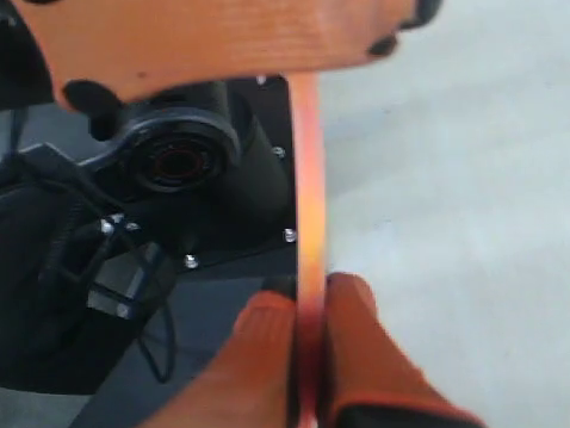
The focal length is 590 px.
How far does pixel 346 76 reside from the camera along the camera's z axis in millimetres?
517

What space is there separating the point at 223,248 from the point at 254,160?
8.3 cm

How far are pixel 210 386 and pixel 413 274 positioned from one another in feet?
1.095

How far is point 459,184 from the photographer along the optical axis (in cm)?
42.4

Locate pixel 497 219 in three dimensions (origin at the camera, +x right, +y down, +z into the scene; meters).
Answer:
(0.146, 0.004, 0.400)

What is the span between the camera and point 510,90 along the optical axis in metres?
0.457

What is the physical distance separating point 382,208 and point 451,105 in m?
0.109

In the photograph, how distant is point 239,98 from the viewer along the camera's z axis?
0.353 meters

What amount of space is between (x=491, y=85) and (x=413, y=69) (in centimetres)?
6.9

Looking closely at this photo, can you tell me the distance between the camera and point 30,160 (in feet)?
1.094

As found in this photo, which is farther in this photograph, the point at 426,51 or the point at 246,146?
the point at 426,51

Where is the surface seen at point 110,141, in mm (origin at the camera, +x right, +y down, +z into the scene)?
(-89, -37, 303)

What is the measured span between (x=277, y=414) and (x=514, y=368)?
313 millimetres

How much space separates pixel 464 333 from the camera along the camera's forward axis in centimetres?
36.7

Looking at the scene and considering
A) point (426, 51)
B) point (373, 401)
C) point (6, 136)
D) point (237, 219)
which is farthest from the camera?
point (426, 51)

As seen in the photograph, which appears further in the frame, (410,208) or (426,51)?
(426,51)

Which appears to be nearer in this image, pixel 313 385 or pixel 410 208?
pixel 313 385

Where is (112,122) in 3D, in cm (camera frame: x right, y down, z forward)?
(-8.8, -4.7, 30.3)

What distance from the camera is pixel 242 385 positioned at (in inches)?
3.09

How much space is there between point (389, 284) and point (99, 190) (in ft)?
0.641

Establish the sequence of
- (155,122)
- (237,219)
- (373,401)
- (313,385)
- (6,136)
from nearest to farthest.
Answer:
1. (373,401)
2. (313,385)
3. (155,122)
4. (6,136)
5. (237,219)

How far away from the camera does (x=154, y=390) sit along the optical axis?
0.411 m

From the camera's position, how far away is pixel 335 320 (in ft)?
0.318
